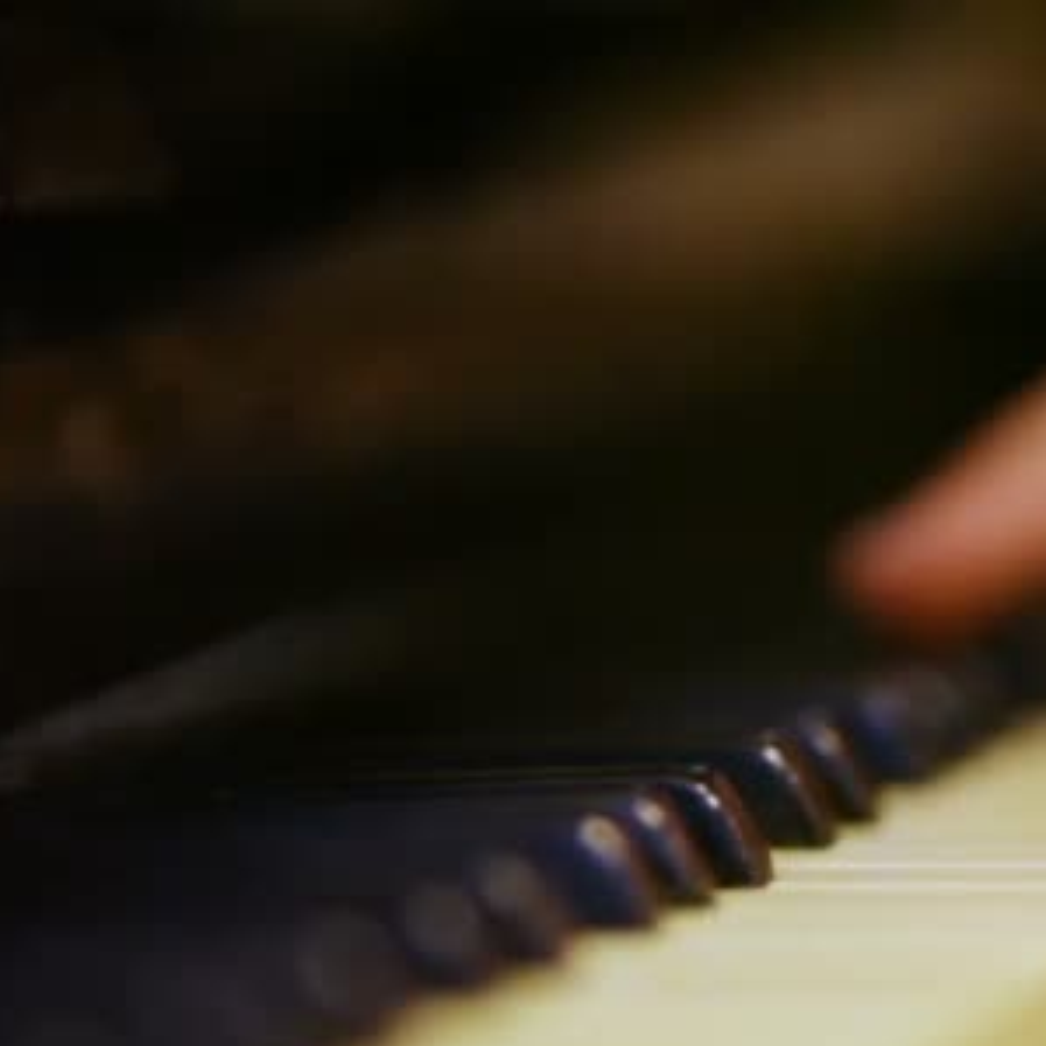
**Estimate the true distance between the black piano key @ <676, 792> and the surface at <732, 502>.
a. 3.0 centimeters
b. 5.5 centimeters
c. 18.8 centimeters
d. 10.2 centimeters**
c.

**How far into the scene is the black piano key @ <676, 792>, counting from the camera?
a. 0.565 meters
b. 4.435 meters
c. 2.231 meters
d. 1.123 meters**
a.

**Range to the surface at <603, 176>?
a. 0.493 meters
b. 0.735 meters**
b.

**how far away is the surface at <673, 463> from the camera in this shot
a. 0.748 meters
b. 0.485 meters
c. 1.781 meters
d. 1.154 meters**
a.

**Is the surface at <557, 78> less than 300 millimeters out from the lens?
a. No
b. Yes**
a.

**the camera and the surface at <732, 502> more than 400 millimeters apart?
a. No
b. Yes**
b.

